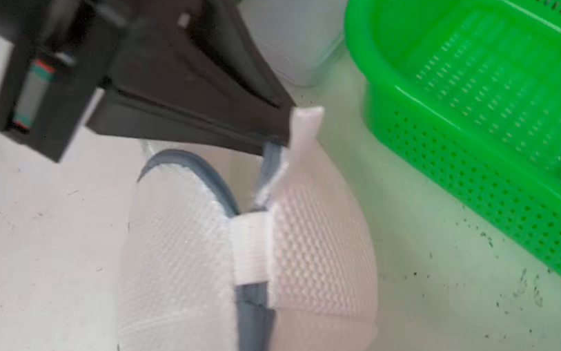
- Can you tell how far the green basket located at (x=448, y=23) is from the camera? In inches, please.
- About 17.7 inches.
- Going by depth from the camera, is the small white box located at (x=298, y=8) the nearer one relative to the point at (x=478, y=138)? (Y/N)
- N.
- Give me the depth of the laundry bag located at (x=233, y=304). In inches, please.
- About 6.4 inches.
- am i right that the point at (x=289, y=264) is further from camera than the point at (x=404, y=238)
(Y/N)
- N.
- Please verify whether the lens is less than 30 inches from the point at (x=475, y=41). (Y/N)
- Y.
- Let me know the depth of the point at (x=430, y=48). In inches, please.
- About 17.1 inches.
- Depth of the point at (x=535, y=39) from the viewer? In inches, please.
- About 17.8 inches.
